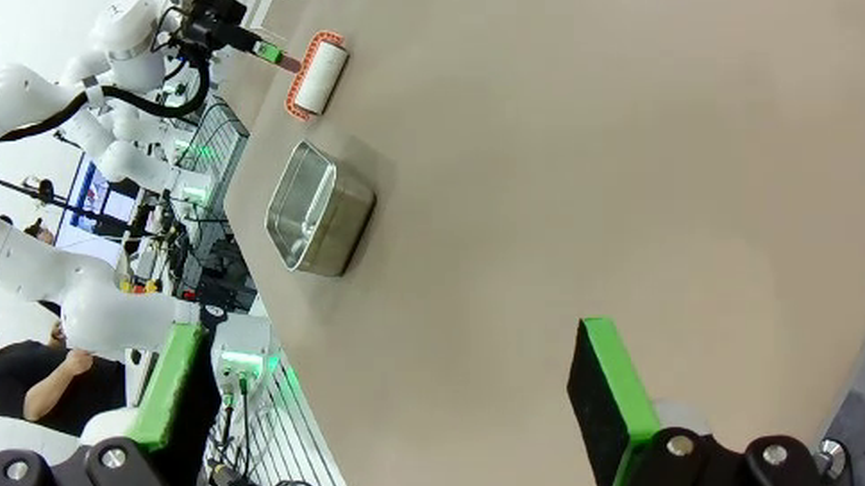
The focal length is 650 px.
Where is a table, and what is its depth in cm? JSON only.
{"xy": [633, 84], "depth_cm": 42.6}
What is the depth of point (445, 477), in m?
0.44
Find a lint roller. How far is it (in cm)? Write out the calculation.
Position in the image: (315, 74)
Edges: (298, 118), (336, 33)
Apparent size = sqrt((336 - 298)^2 + (118 - 33)^2) = 93 px
Real size ≈ 13.7 cm
Distance = focal length * real size / apparent size = 650 * 13.7 / 93 = 95.8 cm
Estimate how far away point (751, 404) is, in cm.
27.3
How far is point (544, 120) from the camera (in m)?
0.50
